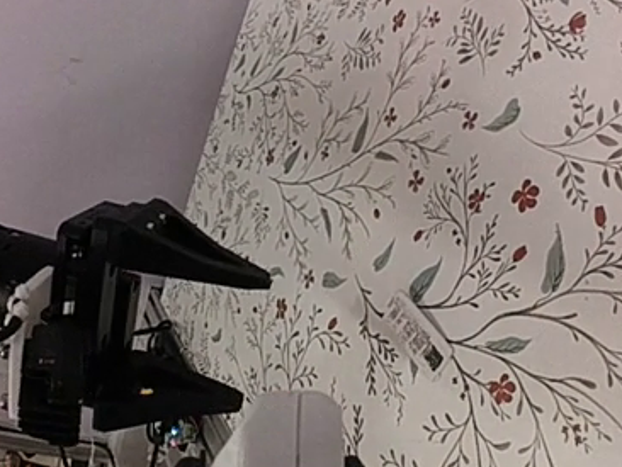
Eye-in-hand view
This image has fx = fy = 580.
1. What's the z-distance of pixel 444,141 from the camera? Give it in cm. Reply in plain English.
The distance between the lens and pixel 444,141 is 34.4 cm.
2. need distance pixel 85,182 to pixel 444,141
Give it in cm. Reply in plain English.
The estimated distance from pixel 444,141 to pixel 85,182 is 57.7 cm.
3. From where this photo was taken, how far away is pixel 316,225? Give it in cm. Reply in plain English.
Looking through the camera, pixel 316,225 is about 46.1 cm away.
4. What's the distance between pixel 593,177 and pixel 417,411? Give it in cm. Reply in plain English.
In the real scene, pixel 593,177 and pixel 417,411 are separated by 15.9 cm, point to point.
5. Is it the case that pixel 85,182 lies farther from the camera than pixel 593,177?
yep
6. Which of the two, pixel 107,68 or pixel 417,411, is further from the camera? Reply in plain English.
In terms of distance to the camera, between pixel 107,68 and pixel 417,411 the larger belongs to pixel 107,68.
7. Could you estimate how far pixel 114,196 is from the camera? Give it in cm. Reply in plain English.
The camera sees pixel 114,196 at a depth of 78.7 cm.
